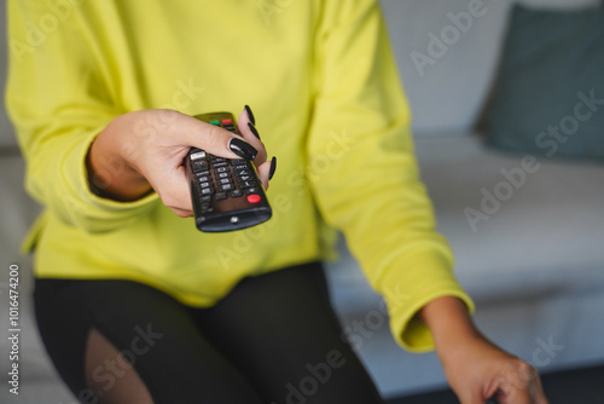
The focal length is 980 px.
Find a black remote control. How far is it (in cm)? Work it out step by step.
Pixel: (225, 186)
Edges: (203, 114), (238, 229)
Size in pixels = √((238 − 203)² + (229 − 114)²) = 120 px
Real size ≈ 7.8 cm
Distance from the camera = focal length × real size / size in pixels = 980 × 7.8 / 120 = 63.7 cm
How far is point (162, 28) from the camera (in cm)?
81.4
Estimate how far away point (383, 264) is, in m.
0.826
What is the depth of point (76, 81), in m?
0.796
